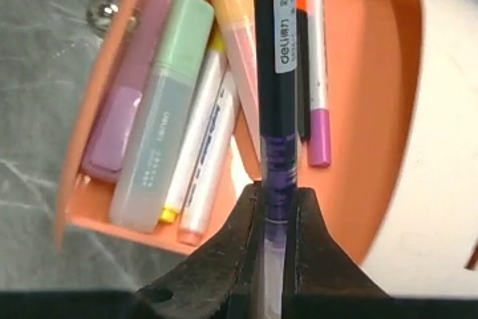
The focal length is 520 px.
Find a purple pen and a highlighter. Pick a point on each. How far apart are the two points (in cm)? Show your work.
Purple pen: at (113, 122), depth ≈ 24.8 cm
Highlighter: at (152, 152), depth ≈ 24.2 cm
Gap across the image ≈ 2.4 cm
Depth gap = 24.8 - 24.2 = 0.6 cm
Straight-line distance = √(gap across the image² + depth gap²) = √(2.4² + 0.6²) = 2.5 cm
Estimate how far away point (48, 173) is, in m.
0.397
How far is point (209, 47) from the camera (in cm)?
27.5
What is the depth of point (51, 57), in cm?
41.3
